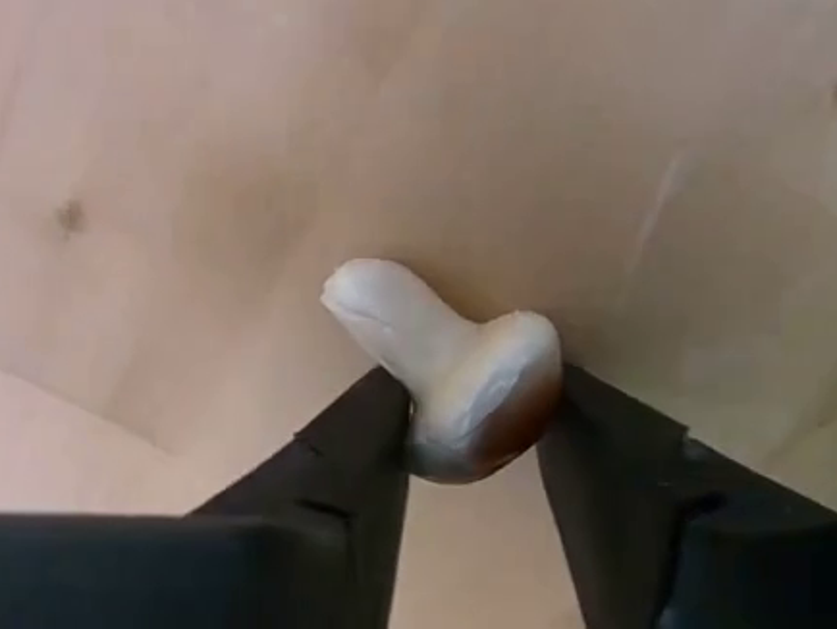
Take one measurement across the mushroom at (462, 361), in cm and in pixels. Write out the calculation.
Physical size ≈ 3.1 cm
Edge pixels: (418, 275), (512, 457)
Apparent size = √((512 − 418)² + (457 − 275)²) = 205 px
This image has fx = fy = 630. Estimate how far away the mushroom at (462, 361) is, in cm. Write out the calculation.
Distance = focal length × physical size / apparent size = 630 × 3.1 / 205 = 9.5 cm
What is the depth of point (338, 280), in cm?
9.6
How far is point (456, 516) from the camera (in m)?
0.121
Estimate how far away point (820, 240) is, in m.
0.094
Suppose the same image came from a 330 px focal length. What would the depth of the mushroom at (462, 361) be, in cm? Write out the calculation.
Distance = focal length × physical size / apparent size = 330 × 3.1 / 205 = 5.0 cm
